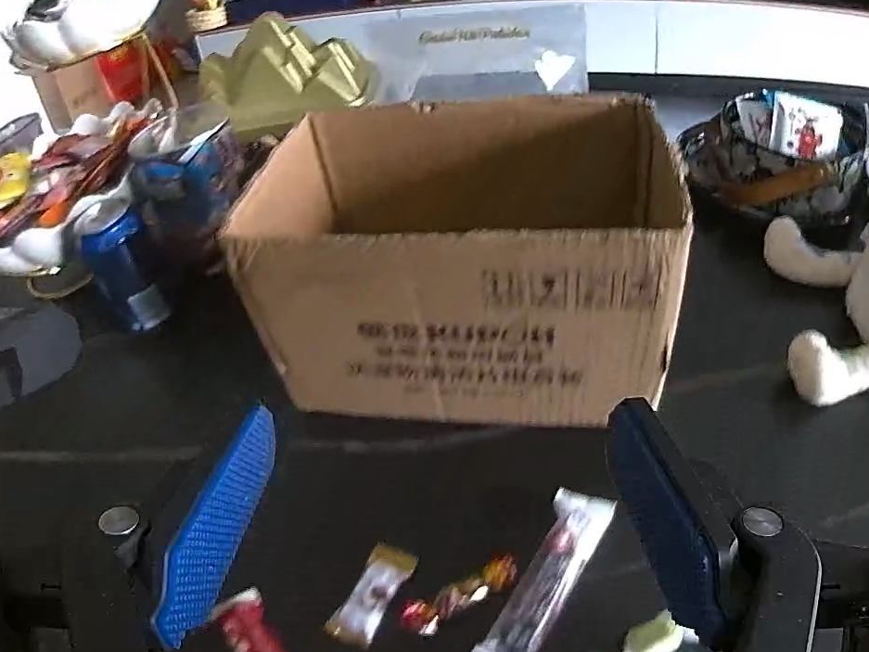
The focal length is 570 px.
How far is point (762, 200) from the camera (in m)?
0.435
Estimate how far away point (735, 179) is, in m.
0.461
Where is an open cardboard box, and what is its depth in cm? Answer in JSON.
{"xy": [470, 261], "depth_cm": 26.8}
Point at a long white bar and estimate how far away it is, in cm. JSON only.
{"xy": [549, 581], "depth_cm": 24.8}
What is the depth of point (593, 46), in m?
1.326
